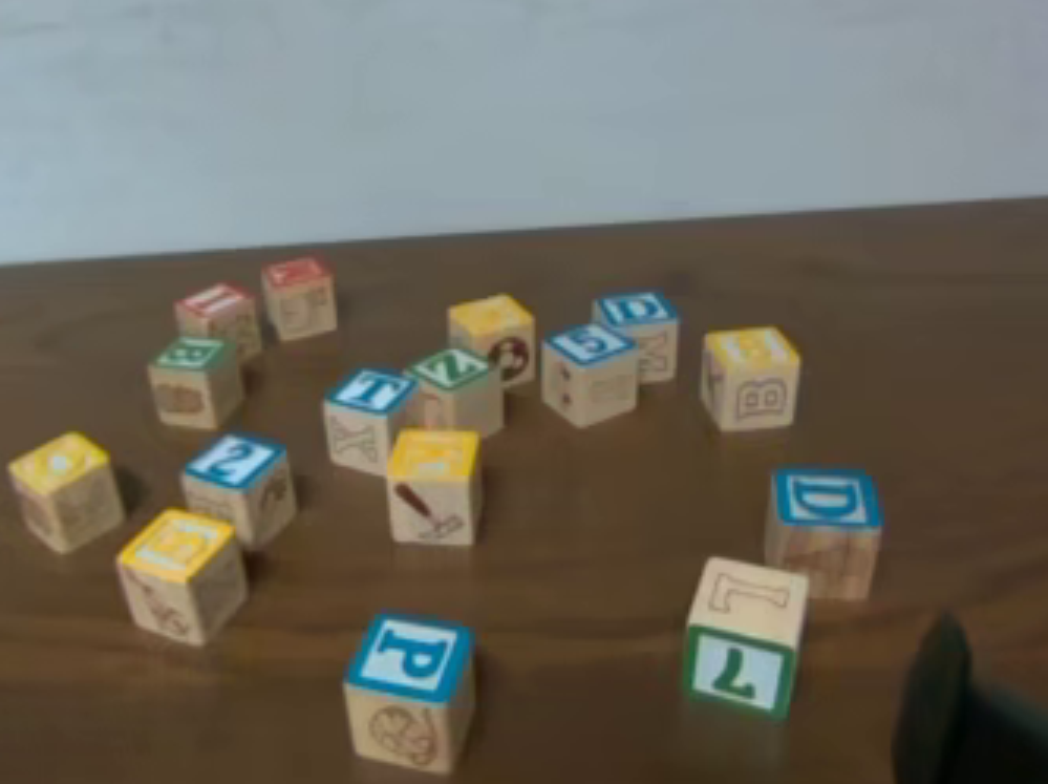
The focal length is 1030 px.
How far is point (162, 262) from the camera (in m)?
0.624
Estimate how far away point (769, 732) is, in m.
0.292
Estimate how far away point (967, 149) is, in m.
0.578
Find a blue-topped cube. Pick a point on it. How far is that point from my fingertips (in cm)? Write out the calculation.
Where the fingertips would meet: pixel (374, 783), depth ≈ 9.5 cm
Blue-topped cube: pixel (410, 694), depth ≈ 27.8 cm
Forward = object depth − fingertip depth = 27.8 − 9.5 = 18.3 cm
Right of the fingertips ≈ 0.9 cm
Down from the fingertips ≈ 4.3 cm
Distance = √(forward² + right² + down²) = √(18.3² + 0.9² + 4.3²) = 18.8 cm
